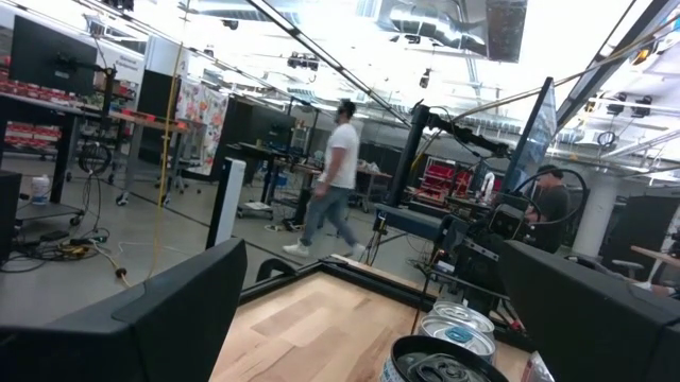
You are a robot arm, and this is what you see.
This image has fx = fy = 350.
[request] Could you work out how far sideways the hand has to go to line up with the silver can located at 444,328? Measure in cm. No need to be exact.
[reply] Right 6 cm
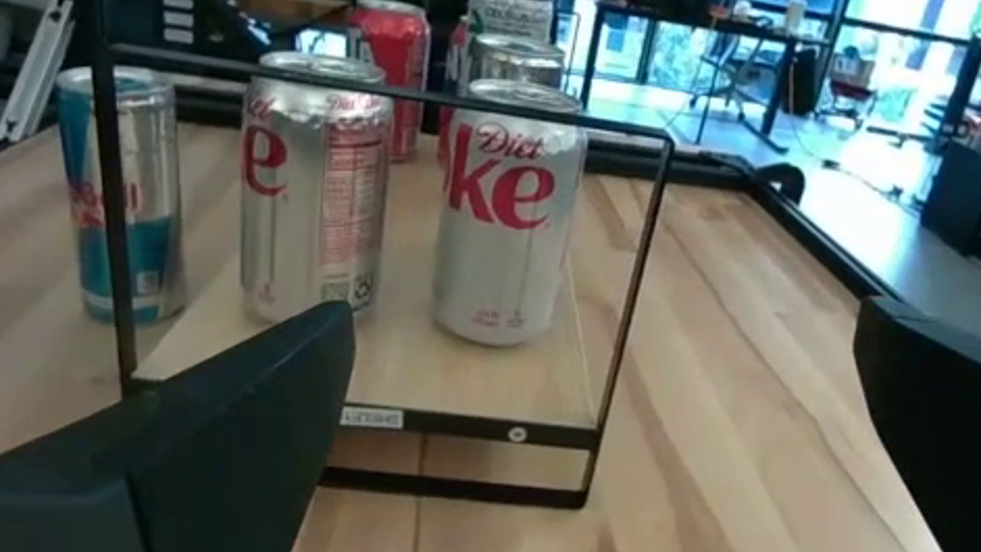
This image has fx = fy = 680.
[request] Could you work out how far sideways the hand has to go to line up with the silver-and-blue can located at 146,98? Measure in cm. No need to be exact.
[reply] Left 22 cm
